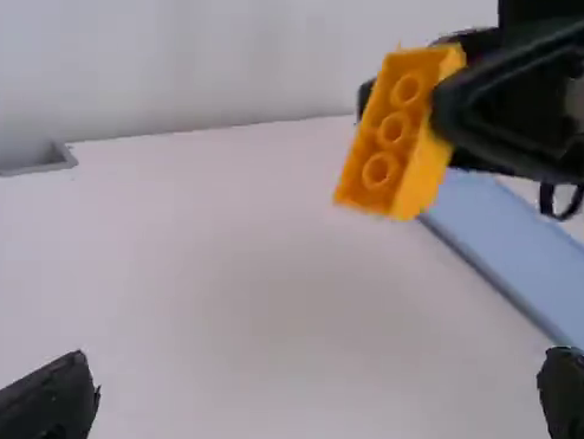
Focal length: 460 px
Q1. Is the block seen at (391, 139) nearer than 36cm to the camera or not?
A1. yep

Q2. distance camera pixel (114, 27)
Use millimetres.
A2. 387mm

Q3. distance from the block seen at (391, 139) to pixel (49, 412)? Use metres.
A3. 0.128m

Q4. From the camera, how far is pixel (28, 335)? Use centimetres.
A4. 27.2cm

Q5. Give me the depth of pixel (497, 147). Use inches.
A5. 6.5in

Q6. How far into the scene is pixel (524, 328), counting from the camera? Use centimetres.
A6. 47.8cm

